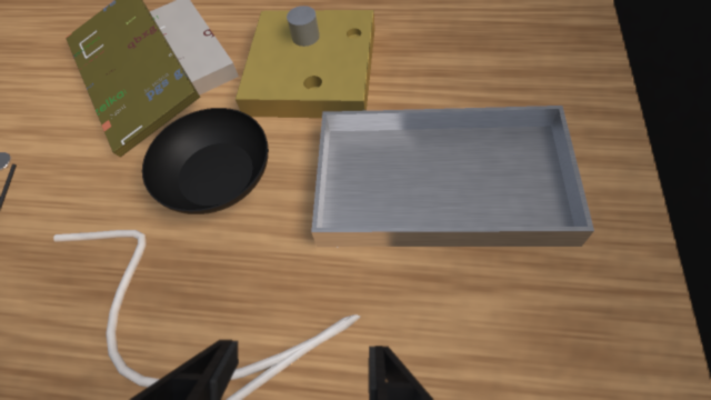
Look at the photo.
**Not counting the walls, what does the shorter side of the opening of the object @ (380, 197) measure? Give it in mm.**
95 millimeters

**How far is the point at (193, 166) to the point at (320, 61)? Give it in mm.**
131 millimeters

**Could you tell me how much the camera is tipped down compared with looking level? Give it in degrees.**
59°

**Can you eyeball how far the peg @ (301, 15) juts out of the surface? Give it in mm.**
21 millimeters

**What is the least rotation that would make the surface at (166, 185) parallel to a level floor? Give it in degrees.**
43°

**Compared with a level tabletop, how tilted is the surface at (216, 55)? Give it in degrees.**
0°

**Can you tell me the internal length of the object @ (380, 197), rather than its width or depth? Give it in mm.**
168 millimeters

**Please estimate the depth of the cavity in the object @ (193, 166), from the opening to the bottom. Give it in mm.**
22 millimeters

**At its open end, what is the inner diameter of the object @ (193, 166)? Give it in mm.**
89 millimeters

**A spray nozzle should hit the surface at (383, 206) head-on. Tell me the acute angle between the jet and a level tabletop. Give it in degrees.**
90°

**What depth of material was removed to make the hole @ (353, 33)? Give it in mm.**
7 millimeters

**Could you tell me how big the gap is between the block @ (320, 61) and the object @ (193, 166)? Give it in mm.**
14 millimeters

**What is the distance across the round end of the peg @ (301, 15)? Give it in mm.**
24 millimeters

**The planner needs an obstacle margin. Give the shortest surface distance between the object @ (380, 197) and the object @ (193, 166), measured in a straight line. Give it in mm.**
36 millimeters

